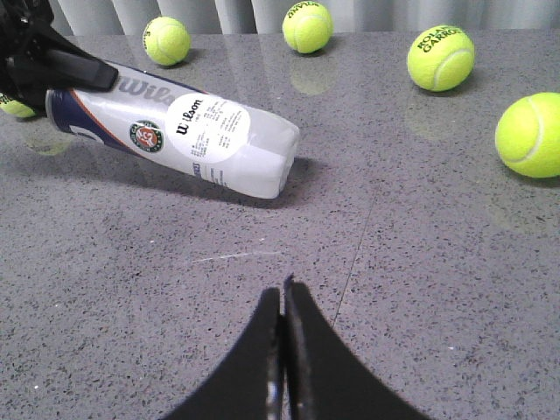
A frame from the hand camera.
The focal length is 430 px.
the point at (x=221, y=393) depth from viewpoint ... 6.8 centimetres.
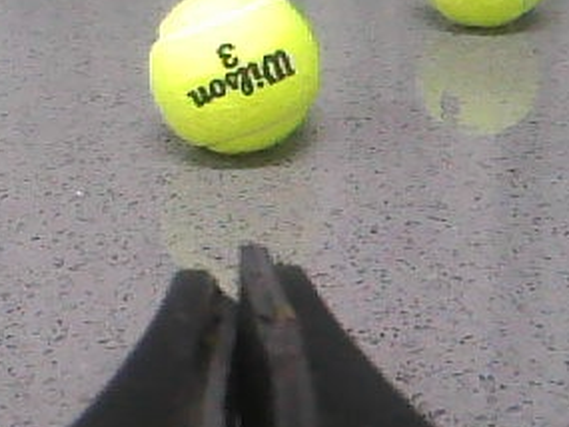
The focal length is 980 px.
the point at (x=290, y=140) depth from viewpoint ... 40.5 centimetres.
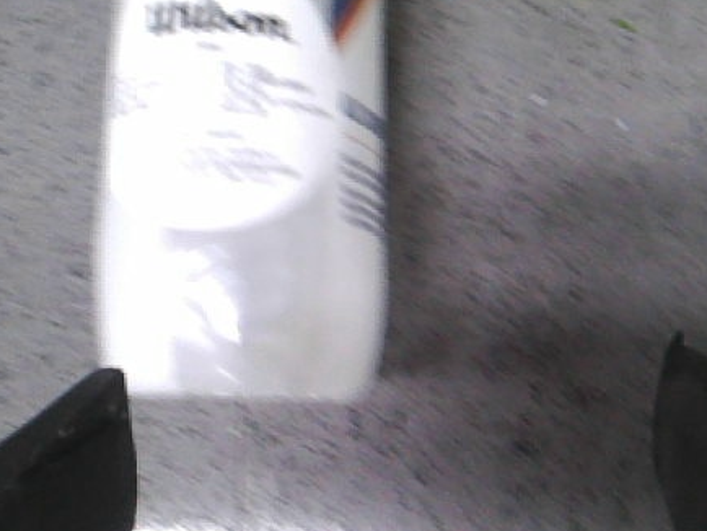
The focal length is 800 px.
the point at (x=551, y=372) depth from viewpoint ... 23.7 centimetres.
